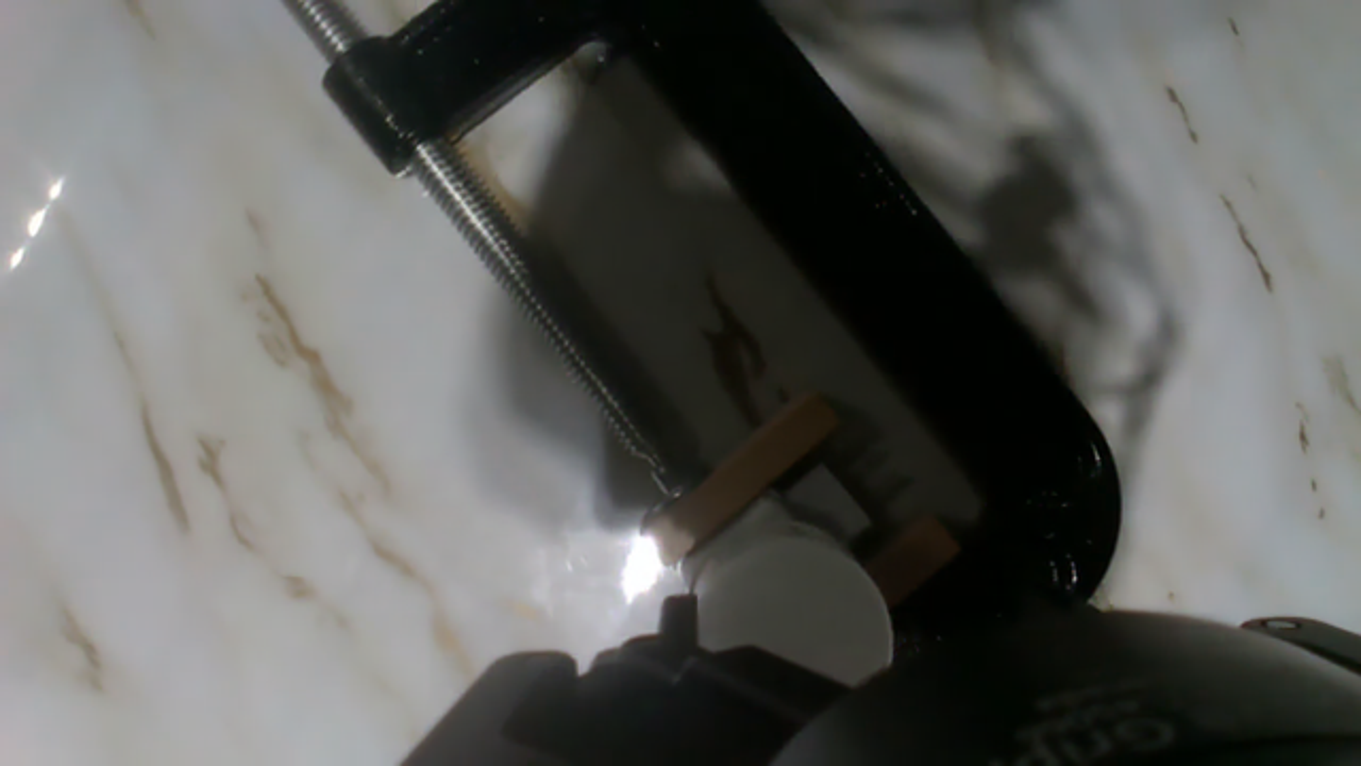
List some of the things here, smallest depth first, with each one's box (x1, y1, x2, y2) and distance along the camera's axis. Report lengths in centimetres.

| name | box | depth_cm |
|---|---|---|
| brown wooden block | [866, 517, 959, 606] | 31.4 |
| brown wooden block | [644, 394, 838, 564] | 31.4 |

